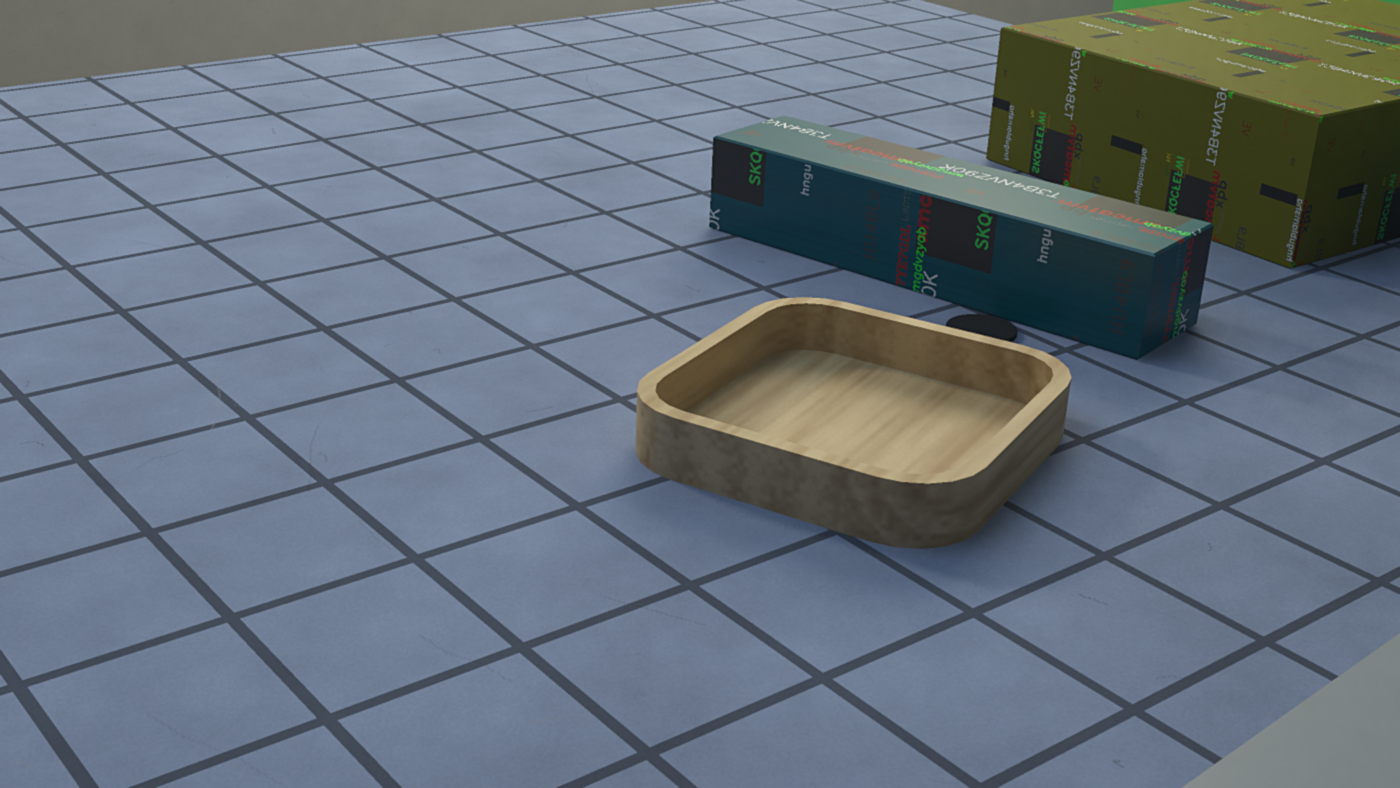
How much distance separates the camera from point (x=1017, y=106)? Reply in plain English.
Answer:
I'd say 75.4cm.
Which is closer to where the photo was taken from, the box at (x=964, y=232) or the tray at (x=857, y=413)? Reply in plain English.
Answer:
the tray
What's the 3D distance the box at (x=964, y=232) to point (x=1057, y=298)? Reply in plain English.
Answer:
Around 4.1cm.
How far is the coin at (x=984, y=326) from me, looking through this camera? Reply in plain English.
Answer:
Estimated at 58.6cm.
